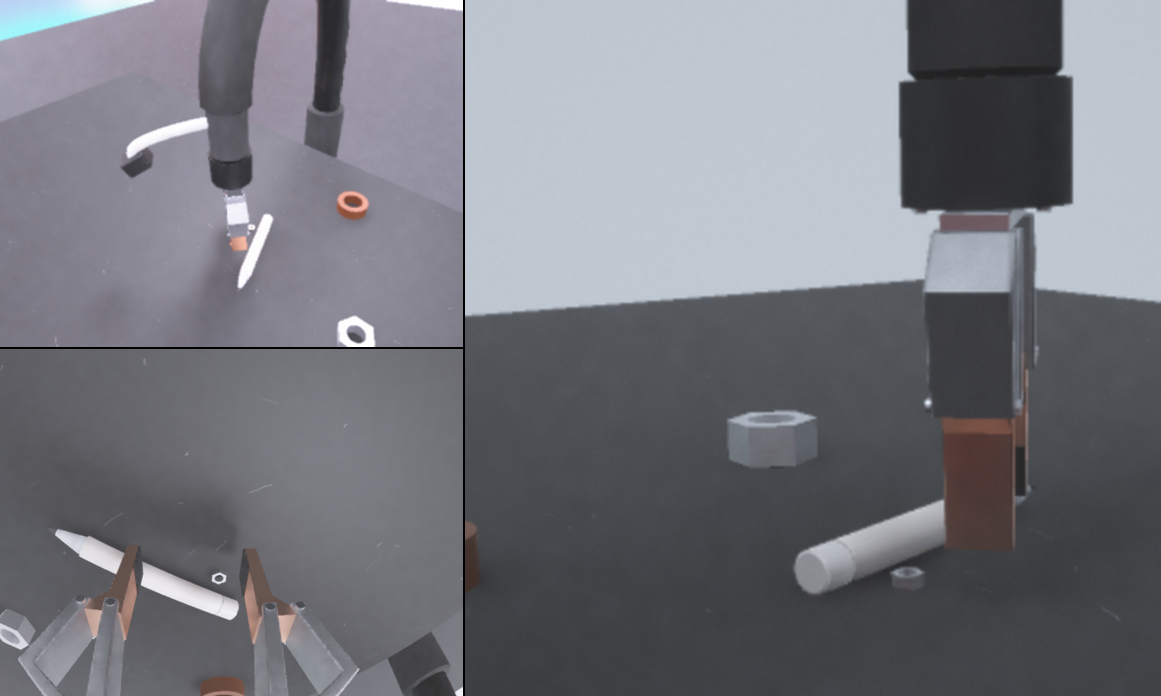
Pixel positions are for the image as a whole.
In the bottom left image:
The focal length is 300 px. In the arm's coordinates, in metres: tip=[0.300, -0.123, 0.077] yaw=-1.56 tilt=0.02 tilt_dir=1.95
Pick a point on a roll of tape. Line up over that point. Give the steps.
Roll of tape: at (222, 687)
Spot straight below the gripper: (192, 542)
Error right in the picture ≈ 0.036 m
Error up in the picture ≈ -0.180 m
Picture right, in the arm's axes = (cos(yaw), sin(yaw)) = (cos(-1.56), sin(-1.56)) = (0.011, -1.000)
Picture up, in the arm's axes = (-sin(yaw), cos(yaw)) = (1.000, 0.011)
Move = error right * picture right + error up * picture up = 0.036 * (0.011, -1.000) + (-0.180) * (1.000, 0.011) = (-0.180, -0.038) m
New position = tip + move = (0.300, -0.123) + (-0.180, -0.038) = (0.120, -0.161) m
Distance to move = sqrt((-0.180)^2 + (-0.038)^2) = 0.184 m
Already lined up (within 0.02 m)? 0.184 >= 0.02, so no
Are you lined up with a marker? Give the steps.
Marker: at (151, 576)
Spot straight below the gripper: (192, 542)
Error right in the picture ≈ -0.027 m
Error up in the picture ≈ -0.020 m
Picture right, in the arm's axes = (cos(yaw), sin(yaw)) = (cos(-1.56), sin(-1.56)) = (0.011, -1.000)
Picture up, in the arm's axes = (-sin(yaw), cos(yaw)) = (1.000, 0.011)
Move = error right * picture right + error up * picture up = -0.027 * (0.011, -1.000) + (-0.020) * (1.000, 0.011) = (-0.020, 0.027) m
New position = tip + move = (0.300, -0.123) + (-0.020, 0.027) = (0.280, -0.096) m
Distance to move = sqrt((-0.020)^2 + 0.027^2) = 0.034 m
Lined up (within 0.02 m)? 0.034 >= 0.02, so no
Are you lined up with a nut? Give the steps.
Nut: at (220, 578)
Spot straight below the gripper: (192, 542)
Error right in the picture ≈ 0.021 m
Error up in the picture ≈ -0.029 m
Picture right, in the arm's axes = (cos(yaw), sin(yaw)) = (cos(-1.56), sin(-1.56)) = (0.011, -1.000)
Picture up, in the arm's axes = (-sin(yaw), cos(yaw)) = (1.000, 0.011)
Move = error right * picture right + error up * picture up = 0.021 * (0.011, -1.000) + (-0.029) * (1.000, 0.011) = (-0.029, -0.021) m
New position = tip + move = (0.300, -0.123) + (-0.029, -0.021) = (0.271, -0.144) m
Distance to move = sqrt((-0.029)^2 + (-0.021)^2) = 0.036 m
Lined up (within 0.02 m)? 0.036 >= 0.02, so no
